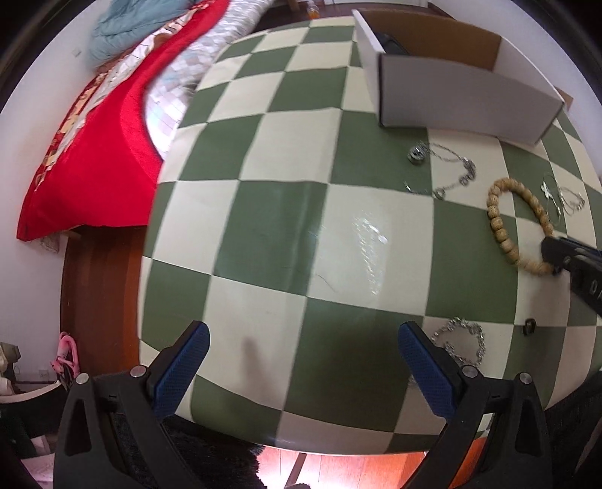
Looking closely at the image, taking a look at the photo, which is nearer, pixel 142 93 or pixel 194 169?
pixel 194 169

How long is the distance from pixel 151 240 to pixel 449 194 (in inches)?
10.35

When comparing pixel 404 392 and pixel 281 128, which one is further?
pixel 281 128

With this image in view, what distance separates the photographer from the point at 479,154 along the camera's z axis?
0.137 m

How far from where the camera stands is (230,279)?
16.2 cm

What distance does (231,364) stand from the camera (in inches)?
5.78

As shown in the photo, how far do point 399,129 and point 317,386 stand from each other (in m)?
0.203

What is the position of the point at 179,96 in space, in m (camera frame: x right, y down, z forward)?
(-0.192, -0.248, 0.258)

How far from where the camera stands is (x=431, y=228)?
0.137 metres

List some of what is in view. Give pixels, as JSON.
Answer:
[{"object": "bracelet", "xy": [497, 222]}]

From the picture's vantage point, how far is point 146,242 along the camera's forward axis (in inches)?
7.63

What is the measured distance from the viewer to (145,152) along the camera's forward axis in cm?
28.3

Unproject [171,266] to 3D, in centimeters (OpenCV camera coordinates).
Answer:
(-11.5, 1.0, 17.9)

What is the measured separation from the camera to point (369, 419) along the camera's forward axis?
0.383ft

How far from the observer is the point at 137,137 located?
0.852 ft

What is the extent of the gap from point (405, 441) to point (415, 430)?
11 mm

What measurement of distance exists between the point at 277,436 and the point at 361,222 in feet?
0.535

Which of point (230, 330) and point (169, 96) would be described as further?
point (169, 96)
